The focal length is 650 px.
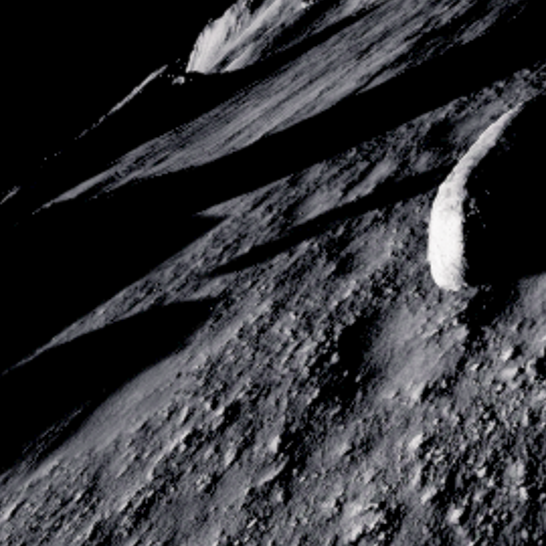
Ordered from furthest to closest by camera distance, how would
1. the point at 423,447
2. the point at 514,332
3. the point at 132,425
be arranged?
1. the point at 132,425
2. the point at 514,332
3. the point at 423,447

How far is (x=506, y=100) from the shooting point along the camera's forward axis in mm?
7068

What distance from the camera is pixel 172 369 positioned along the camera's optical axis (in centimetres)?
615

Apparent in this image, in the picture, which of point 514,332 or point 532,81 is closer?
point 514,332

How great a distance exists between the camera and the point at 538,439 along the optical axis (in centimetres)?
281

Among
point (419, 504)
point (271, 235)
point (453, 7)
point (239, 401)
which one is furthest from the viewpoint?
point (453, 7)

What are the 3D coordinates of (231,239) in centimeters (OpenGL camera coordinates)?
(-51, 50, -887)

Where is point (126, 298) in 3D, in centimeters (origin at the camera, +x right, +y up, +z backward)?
(-195, -27, -946)

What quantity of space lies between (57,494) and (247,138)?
43.2ft

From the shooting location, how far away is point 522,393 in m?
3.10

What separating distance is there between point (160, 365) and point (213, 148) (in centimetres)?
1405

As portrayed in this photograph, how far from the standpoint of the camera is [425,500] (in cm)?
297

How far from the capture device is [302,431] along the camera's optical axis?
158 inches

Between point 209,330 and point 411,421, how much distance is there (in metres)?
3.24

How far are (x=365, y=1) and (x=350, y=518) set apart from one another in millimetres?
57640

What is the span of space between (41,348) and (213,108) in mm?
30461

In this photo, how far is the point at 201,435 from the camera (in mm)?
4767

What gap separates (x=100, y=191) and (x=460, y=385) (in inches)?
1042

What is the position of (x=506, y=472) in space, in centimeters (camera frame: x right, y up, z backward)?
(100, -83, -279)

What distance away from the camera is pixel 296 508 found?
3488mm

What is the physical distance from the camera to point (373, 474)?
3.32 metres

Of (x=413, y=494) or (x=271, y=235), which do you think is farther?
(x=271, y=235)

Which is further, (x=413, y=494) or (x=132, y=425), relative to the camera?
(x=132, y=425)
